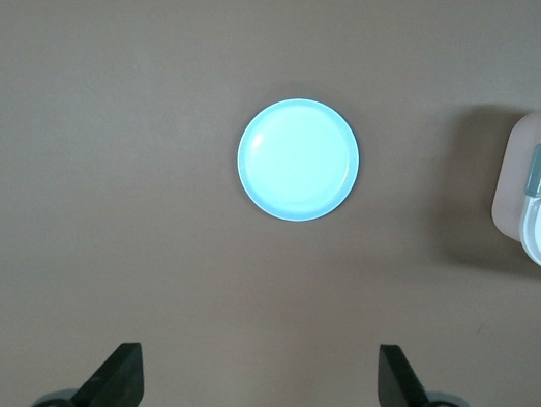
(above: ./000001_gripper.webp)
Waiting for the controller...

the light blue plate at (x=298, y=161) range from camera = 62.8 cm
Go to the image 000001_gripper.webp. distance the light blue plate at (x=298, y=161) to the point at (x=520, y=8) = 40.4 cm
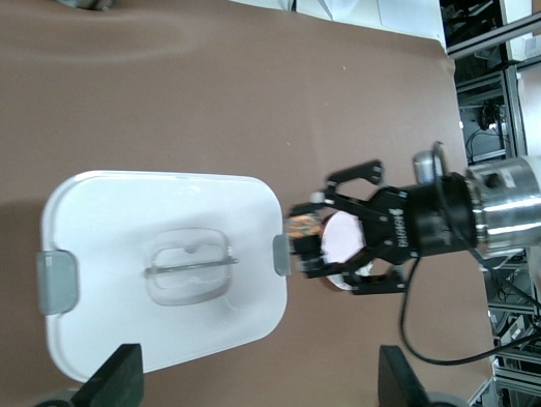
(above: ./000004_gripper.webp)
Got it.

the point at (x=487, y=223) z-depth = 37.4 cm
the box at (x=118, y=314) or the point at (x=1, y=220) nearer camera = the box at (x=118, y=314)
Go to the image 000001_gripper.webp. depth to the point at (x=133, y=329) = 67.9 cm
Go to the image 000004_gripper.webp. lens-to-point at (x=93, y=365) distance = 43.3 cm
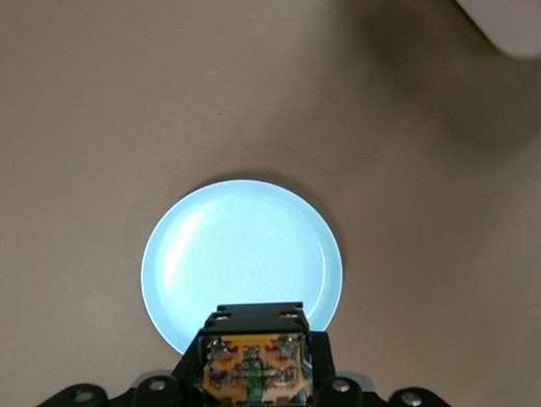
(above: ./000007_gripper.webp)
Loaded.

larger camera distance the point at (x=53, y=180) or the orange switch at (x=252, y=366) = the point at (x=53, y=180)
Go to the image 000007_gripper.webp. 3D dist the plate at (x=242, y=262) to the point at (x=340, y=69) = 20.0 cm
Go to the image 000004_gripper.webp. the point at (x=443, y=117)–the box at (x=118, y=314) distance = 122.2 cm
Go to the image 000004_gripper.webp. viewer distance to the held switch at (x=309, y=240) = 44.2 cm
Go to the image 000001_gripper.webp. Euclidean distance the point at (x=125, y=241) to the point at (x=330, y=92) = 40.6 cm
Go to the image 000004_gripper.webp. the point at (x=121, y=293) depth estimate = 45.9 cm
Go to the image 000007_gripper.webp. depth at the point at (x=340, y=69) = 36.7 cm
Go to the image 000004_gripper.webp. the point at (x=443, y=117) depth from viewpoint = 132.6 cm
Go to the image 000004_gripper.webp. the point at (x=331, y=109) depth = 96.4 cm
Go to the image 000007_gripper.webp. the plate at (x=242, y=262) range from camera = 37.9 cm
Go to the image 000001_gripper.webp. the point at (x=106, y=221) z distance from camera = 66.1 cm
